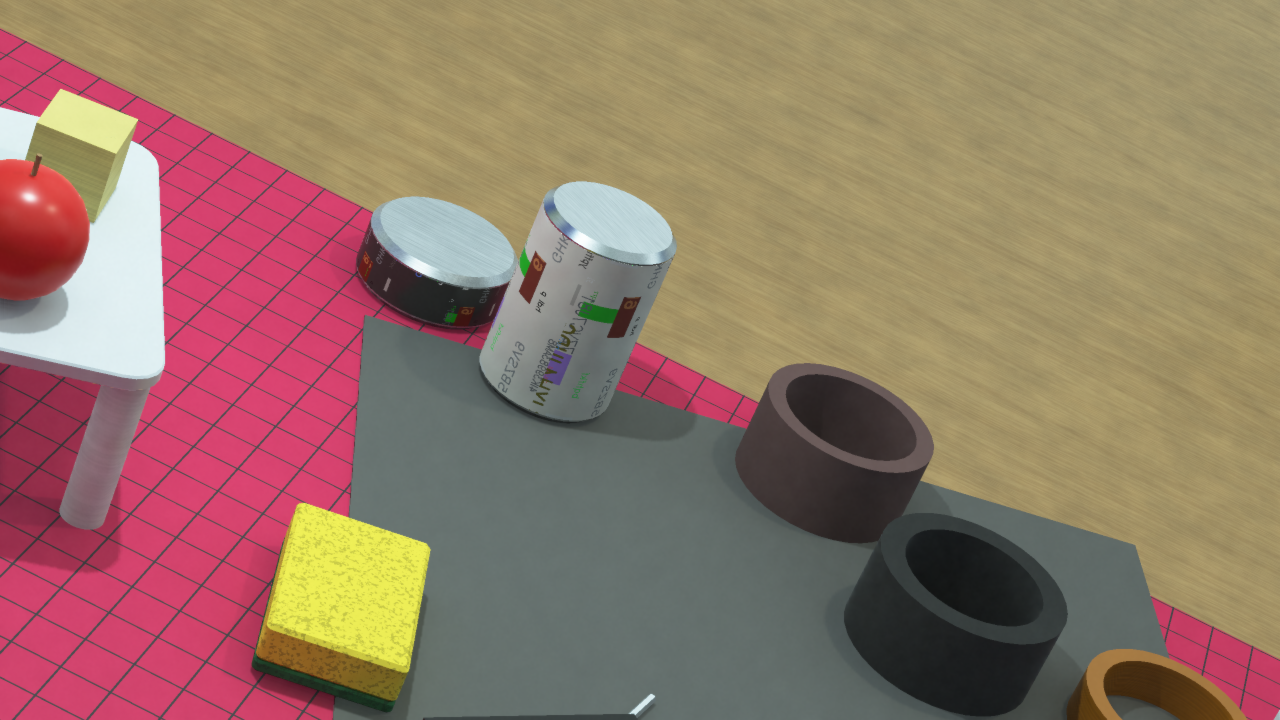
In this picture, how far from the camera is the can at [436, 262]? Use a full sentence. Measured from the camera, the can at [436, 262] is 1.62 meters away.
At what distance from the camera does the spot at pixel [1106, 331] appear? Use a full sentence. The spot at pixel [1106, 331] lies at roughly 3.44 meters from the camera.
What distance separates the spot at pixel [1223, 704] from the camera? Use a full sentence. The distance from the camera to the spot at pixel [1223, 704] is 1.56 meters.
Tell me how far it is between the can at [436, 262] and the spot at pixel [1106, 331]. Use a full sentence. In the real scene, the can at [436, 262] and the spot at pixel [1106, 331] are separated by 1.93 meters, point to point.
Estimate the distance between the camera and the spot at pixel [313, 528]. Use a full sentence. The spot at pixel [313, 528] sits 1.39 meters from the camera.
Between the spot at pixel [934, 464] and the spot at pixel [1043, 638], what's closest to the camera? Use a full sentence. From the camera's viewpoint, the closer of the spot at pixel [934, 464] and the spot at pixel [1043, 638] is the spot at pixel [1043, 638].
What's the range from the camera to the spot at pixel [62, 298]? Use a full sentence. The estimated depth of the spot at pixel [62, 298] from the camera is 1.35 meters.
